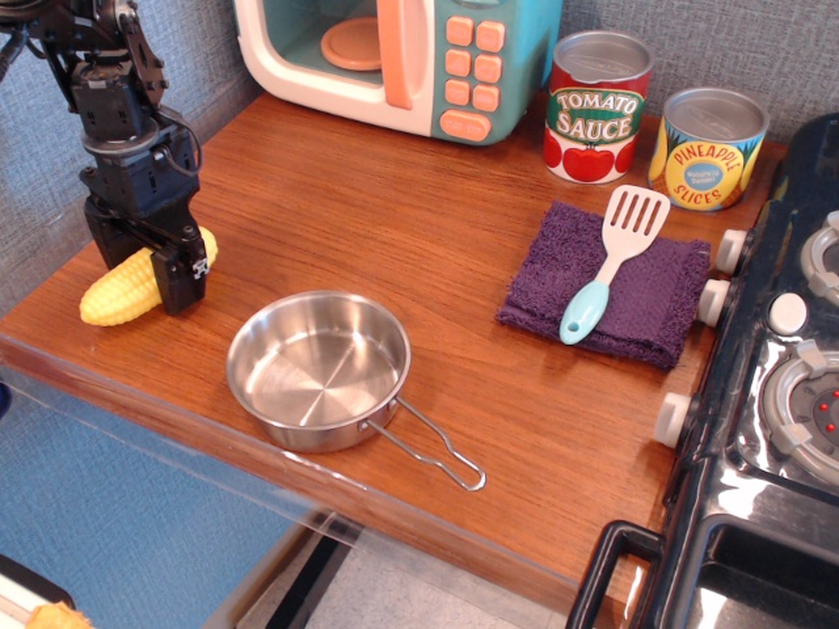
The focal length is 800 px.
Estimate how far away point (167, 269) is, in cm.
44.8
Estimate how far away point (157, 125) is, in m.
0.438
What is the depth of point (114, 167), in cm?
43.0
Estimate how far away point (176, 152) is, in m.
0.449
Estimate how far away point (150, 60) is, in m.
0.416
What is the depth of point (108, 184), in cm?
44.6
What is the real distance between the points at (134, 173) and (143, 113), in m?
0.033
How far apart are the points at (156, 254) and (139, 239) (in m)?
0.033
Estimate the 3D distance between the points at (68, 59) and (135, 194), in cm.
7.5
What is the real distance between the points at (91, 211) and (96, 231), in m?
0.013
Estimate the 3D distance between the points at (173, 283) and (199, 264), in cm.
2.0
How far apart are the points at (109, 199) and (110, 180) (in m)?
0.018
